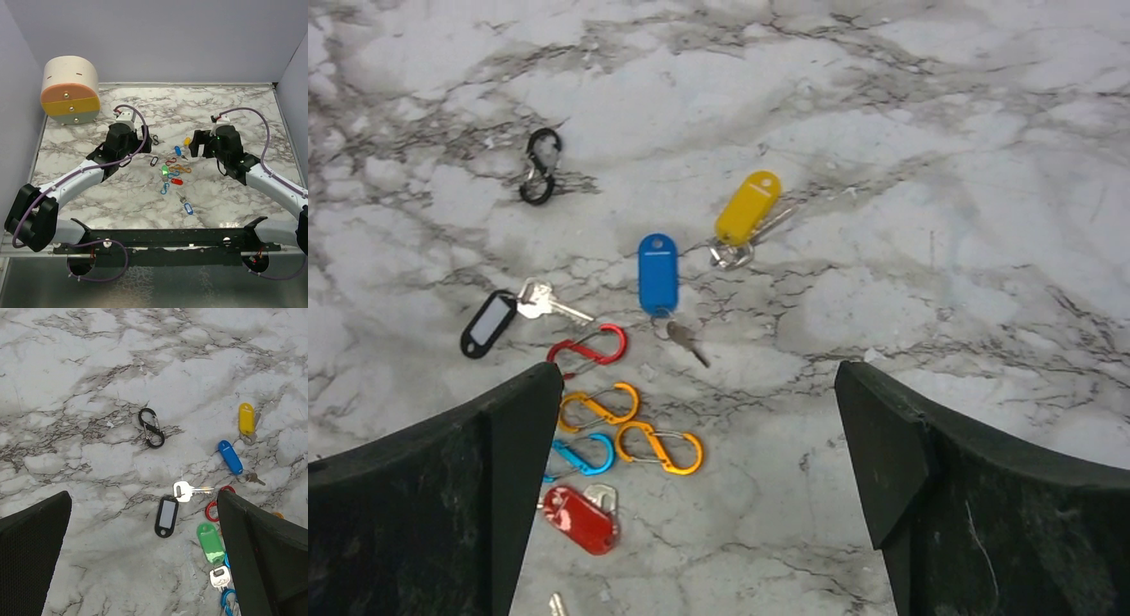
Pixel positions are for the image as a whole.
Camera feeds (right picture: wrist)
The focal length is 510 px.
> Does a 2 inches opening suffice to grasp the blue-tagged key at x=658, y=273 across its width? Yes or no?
Yes.
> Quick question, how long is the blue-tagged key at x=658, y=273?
1.9 inches.
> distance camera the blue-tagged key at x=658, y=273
11.4 inches.
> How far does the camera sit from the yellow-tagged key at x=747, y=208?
11.3 inches.
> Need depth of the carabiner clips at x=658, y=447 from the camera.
10.8 inches.
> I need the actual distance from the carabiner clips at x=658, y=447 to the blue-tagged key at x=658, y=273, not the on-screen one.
3.8 inches.
